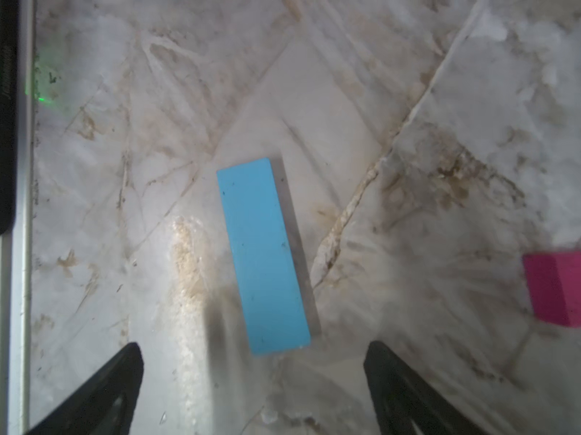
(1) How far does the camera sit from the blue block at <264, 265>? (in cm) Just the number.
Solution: 11.7
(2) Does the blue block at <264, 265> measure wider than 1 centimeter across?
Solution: yes
